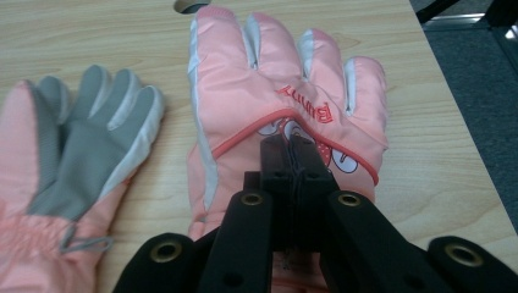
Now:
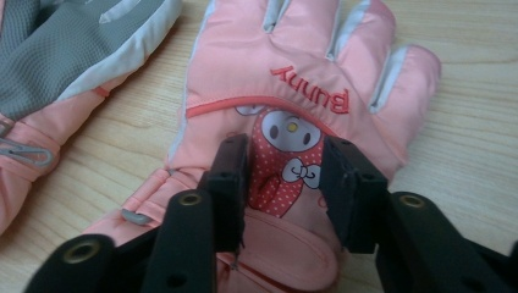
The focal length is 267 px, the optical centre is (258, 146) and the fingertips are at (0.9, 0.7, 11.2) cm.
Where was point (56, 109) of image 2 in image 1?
[102, 204]
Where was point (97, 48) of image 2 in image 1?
[117, 149]
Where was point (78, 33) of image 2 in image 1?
[99, 142]
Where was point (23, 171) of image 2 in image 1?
[93, 259]
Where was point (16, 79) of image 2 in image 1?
[69, 191]
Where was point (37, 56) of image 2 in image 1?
[78, 169]
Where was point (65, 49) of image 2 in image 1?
[96, 157]
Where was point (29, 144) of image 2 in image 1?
[92, 236]
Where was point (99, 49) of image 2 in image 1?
[119, 150]
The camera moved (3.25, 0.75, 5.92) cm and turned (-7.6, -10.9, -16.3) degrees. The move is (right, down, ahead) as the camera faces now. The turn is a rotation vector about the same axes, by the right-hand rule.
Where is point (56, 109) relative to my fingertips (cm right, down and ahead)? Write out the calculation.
Same point in image 1: (102, 204)
Lens distortion: small
Without the rotation = (102, 204) rotated by (7.6, 10.9, 16.3) degrees = (161, 130)
Shift in x = 161 - 56 = 105 px
Pixels from centre = 161 - 258 = -97 px
Depth = (focal length × move right - pixels from centre × move ahead) / shift = (267 × 3.25 - (-97) × 5.92) / 105 = (867.75 - (-574.24)) / 105 = 1441.99 / 105 = 13.7 cm
Right of the camera = (x - centre x) × depth / focal length = (56 - 258) × 13.7 / 267 = -10.4 cm
Down from the camera = (y - centre y) × depth / focal length = (109 - 146) × 13.7 / 267 = -1.9 cm
Offset = (right, down, depth) - fingertips = (-10.4, -1.9, 13.7) - (0.9, 0.7, 11.2) = (-11.3, -2.6, 2.5) cm
If I closed now, would that point be between the fingertips? no
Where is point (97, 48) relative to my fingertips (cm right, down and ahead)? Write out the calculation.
Same point in image 1: (117, 149)
Lens distortion: small
Without the rotation = (117, 149) rotated by (7.6, 10.9, 16.3) degrees = (184, 84)
Shift in x = 184 - 97 = 87 px
Pixels from centre = 184 - 258 = -74 px
Depth = (focal length × move right - pixels from centre × move ahead) / shift = (267 × 3.25 - (-74) × 5.92) / 87 = (867.75 - (-438.08)) / 87 = 1305.83 / 87 = 15.0 cm
Right of the camera = (x - centre x) × depth / focal length = (97 - 258) × 15.0 / 267 = -9.0 cm
Down from the camera = (y - centre y) × depth / focal length = (48 - 146) × 15.0 / 267 = -5.5 cm
Offset = (right, down, depth) - fingertips = (-9.0, -5.5, 15.0) - (0.9, 0.7, 11.2) = (-9.9, -6.2, 3.8) cm
If I closed now, would that point be between the fingertips? no
